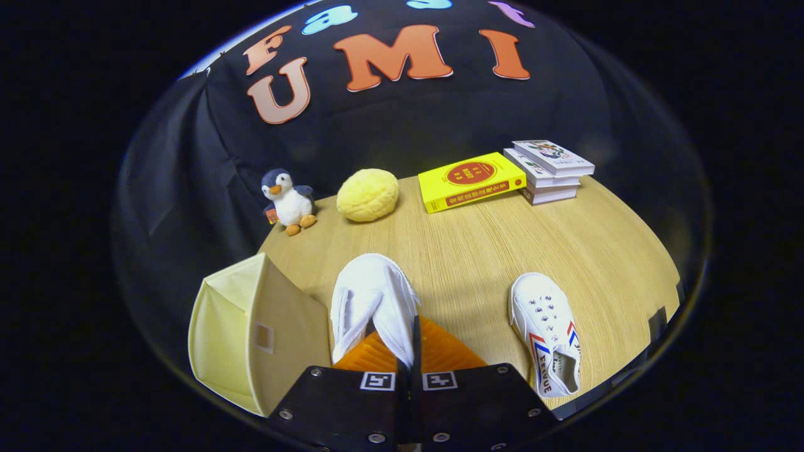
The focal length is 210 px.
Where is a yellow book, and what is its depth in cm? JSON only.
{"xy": [471, 181], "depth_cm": 47.6}
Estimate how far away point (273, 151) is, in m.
0.657
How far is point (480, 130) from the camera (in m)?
0.576
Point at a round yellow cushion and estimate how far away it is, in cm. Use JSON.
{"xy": [368, 194], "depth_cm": 46.4}
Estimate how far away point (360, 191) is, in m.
0.463
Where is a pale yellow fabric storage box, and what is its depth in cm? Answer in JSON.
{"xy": [251, 333], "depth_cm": 13.4}
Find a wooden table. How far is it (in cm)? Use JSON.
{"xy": [490, 244], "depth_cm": 38.2}
